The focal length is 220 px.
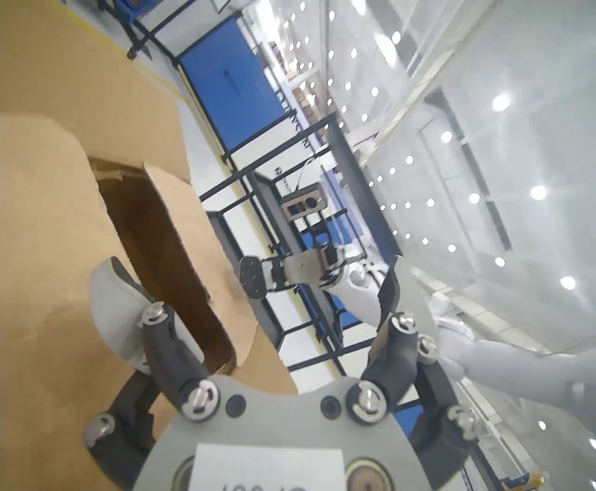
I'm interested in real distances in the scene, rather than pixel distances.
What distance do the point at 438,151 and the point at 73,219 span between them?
6198 millimetres

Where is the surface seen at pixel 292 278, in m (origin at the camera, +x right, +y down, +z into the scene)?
(0.010, 0.039, 0.307)

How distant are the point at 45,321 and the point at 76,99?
0.172m

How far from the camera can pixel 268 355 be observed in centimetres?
30.6

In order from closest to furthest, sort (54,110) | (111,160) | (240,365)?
(54,110), (111,160), (240,365)

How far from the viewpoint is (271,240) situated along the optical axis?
3.247m

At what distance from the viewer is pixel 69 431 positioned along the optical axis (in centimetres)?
9.2

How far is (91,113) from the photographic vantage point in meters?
0.176

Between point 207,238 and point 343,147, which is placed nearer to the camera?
point 207,238

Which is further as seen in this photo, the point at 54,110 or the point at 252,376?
the point at 252,376

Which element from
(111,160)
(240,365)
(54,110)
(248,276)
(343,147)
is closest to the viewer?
(54,110)

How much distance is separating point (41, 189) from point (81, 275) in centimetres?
6.0

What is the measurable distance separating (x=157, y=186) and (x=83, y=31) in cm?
14.4

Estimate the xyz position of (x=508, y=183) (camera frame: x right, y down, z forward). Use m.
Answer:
(4.904, -1.456, 4.575)

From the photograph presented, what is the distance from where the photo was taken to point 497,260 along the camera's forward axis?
5.013m

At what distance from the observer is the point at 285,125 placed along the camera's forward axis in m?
2.745

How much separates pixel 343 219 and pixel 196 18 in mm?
2915

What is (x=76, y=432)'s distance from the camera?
0.094 meters

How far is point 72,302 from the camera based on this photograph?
12.1 centimetres

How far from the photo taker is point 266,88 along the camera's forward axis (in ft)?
8.788

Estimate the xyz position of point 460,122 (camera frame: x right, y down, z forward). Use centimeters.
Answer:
(376.7, -273.5, 452.0)

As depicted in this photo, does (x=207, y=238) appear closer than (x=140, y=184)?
No

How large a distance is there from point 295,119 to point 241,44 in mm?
1128
